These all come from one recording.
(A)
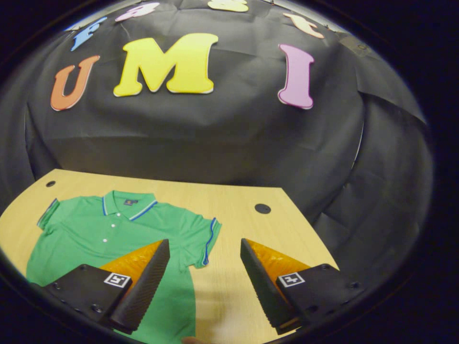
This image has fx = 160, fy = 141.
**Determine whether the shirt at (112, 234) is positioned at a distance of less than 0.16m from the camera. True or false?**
false

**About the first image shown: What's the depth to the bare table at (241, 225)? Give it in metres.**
approximately 0.385m

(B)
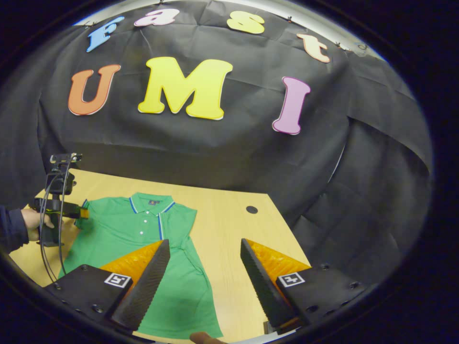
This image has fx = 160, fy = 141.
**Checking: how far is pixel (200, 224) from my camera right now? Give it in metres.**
approximately 0.497m

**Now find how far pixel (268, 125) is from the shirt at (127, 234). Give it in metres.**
approximately 0.701m

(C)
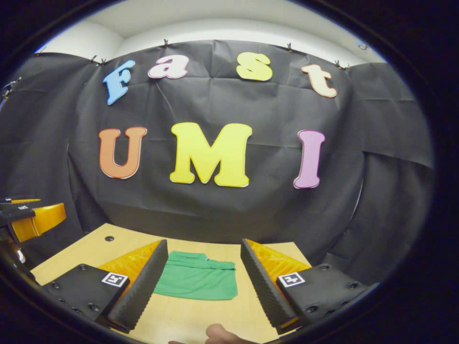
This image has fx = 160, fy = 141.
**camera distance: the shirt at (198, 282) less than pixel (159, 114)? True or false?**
true

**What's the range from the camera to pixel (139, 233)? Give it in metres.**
approximately 0.675m

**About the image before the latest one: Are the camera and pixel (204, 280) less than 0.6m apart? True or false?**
true

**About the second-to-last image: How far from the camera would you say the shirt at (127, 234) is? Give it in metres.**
approximately 0.346m

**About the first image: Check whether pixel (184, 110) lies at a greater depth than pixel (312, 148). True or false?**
false

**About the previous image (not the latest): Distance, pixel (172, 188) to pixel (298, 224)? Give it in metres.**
approximately 0.844m

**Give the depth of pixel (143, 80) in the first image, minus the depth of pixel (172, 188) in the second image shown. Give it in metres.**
-0.305m

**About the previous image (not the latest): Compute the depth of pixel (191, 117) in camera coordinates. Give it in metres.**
approximately 0.561m

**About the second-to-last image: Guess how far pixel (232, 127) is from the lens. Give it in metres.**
approximately 0.608m

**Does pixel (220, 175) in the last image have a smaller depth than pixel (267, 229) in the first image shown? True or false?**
false

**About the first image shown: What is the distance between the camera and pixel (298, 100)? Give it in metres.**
approximately 0.452m

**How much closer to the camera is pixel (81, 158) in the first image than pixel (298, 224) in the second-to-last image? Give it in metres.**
0.495m

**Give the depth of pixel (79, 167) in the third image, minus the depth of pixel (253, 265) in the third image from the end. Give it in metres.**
0.424m

